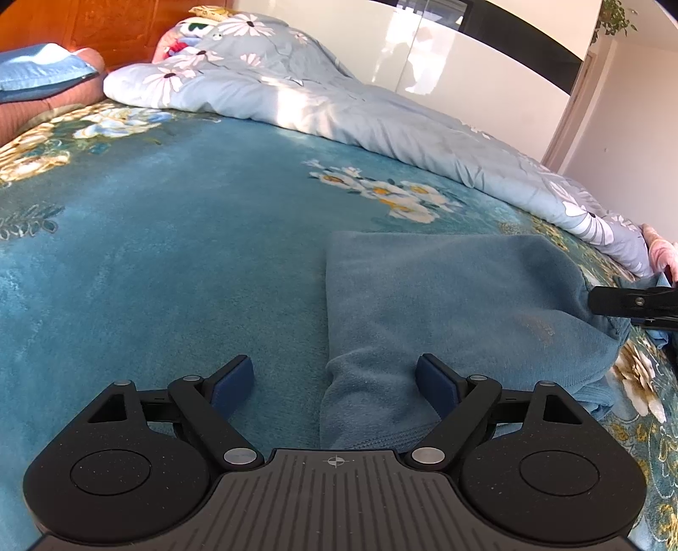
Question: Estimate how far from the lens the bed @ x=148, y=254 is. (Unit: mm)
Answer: About 193mm

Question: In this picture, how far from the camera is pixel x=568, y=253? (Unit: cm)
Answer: About 45.1cm

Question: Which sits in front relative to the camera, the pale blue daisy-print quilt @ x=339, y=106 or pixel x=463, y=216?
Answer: Pixel x=463, y=216

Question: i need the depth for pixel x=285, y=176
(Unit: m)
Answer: About 0.352m

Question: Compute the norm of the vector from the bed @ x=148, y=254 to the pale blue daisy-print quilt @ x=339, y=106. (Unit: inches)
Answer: About 18.1in

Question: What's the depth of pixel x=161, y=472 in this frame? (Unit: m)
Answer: About 0.050m

